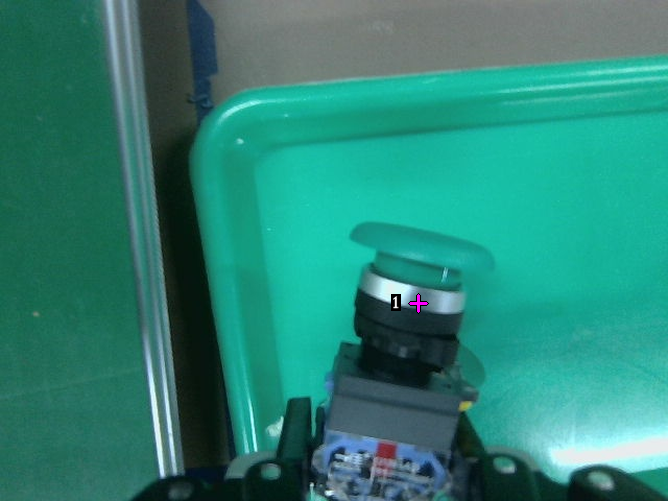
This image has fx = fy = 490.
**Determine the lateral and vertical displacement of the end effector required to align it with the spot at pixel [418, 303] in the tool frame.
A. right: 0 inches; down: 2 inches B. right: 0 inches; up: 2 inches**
B

